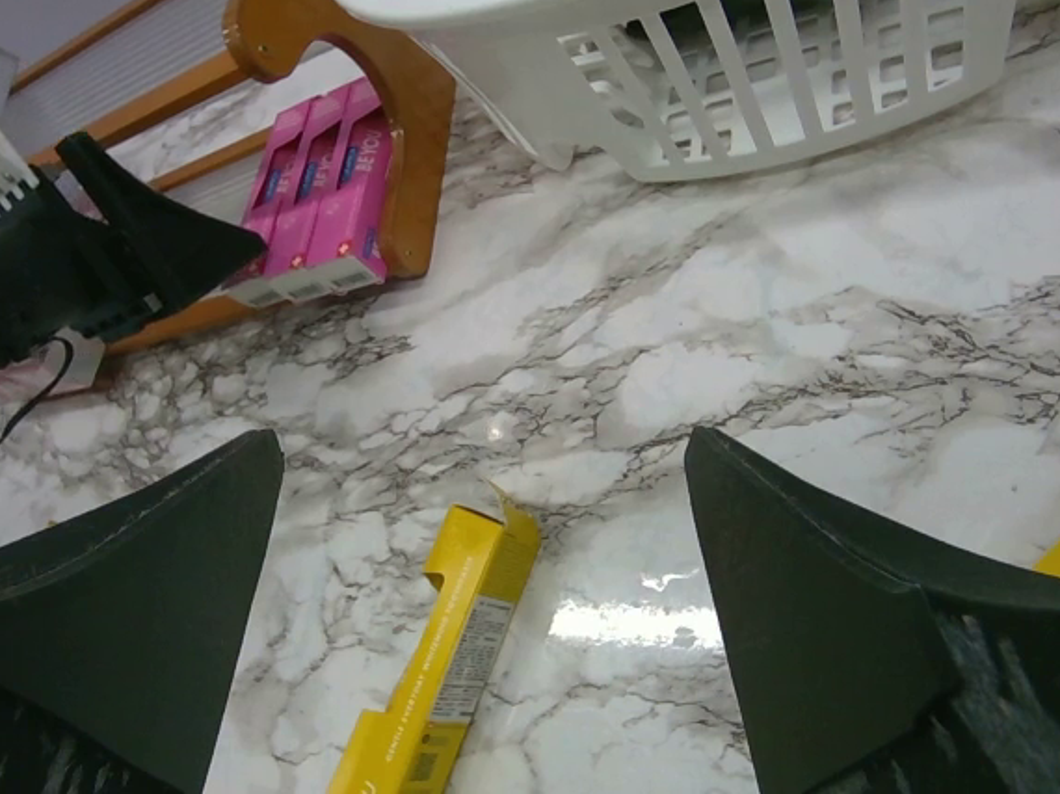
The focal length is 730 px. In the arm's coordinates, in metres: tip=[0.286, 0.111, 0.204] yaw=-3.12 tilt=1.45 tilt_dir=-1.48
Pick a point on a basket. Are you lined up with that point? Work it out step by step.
Basket: pixel (575, 51)
Going straight down, the gripper lands at: (735, 619)
Offset right in the picture: about 0.003 m
Offset up in the picture: about 0.208 m
Picture right, in the arm's axes = (cos(yaw), sin(yaw)) = (cos(-3.12), sin(-3.12)) = (-1.000, -0.022)
Picture up, in the arm's axes = (-sin(yaw), cos(yaw)) = (0.022, -1.000)
Move = offset right * picture right + offset up * picture up = 0.003 * (-1.000, -0.022) + 0.208 * (0.022, -1.000) = (0.002, -0.208) m
New position = tip + move = (0.286, 0.111) + (0.002, -0.208) = (0.288, -0.097) m
Length of the move = sqrt(0.002^2 + (-0.208)^2) = 0.208 m
Lined up (within 0.02 m)? 0.208 >= 0.02, so no
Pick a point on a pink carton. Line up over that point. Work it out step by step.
Pink carton: pixel (344, 259)
Going straight down, the gripper lands at: (735, 619)
Offset right in the picture: about -0.173 m
Offset up in the picture: about 0.210 m
Picture right, in the arm's axes = (cos(yaw), sin(yaw)) = (cos(-3.12), sin(-3.12)) = (-1.000, -0.022)
Picture up, in the arm's axes = (-sin(yaw), cos(yaw)) = (0.022, -1.000)
Move = offset right * picture right + offset up * picture up = -0.173 * (-1.000, -0.022) + 0.210 * (0.022, -1.000) = (0.178, -0.206) m
New position = tip + move = (0.286, 0.111) + (0.178, -0.206) = (0.464, -0.095) m
Length of the move = sqrt(0.178^2 + (-0.206)^2) = 0.272 m
Lined up to begin with (within 0.02 m)? 0.272 >= 0.02, so no
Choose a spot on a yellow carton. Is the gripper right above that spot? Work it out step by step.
Yellow carton: pixel (402, 748)
Going straight down, the gripper lands at: (735, 619)
Offset right in the picture: about -0.134 m
Offset up in the picture: about -0.042 m
Picture right, in the arm's axes = (cos(yaw), sin(yaw)) = (cos(-3.12), sin(-3.12)) = (-1.000, -0.022)
Picture up, in the arm's axes = (-sin(yaw), cos(yaw)) = (0.022, -1.000)
Move = offset right * picture right + offset up * picture up = -0.134 * (-1.000, -0.022) + (-0.042) * (0.022, -1.000) = (0.133, 0.045) m
New position = tip + move = (0.286, 0.111) + (0.133, 0.045) = (0.419, 0.156) m
Length of the move = sqrt(0.133^2 + 0.045^2) = 0.140 m
Lined up (within 0.02 m)? 0.140 >= 0.02, so no
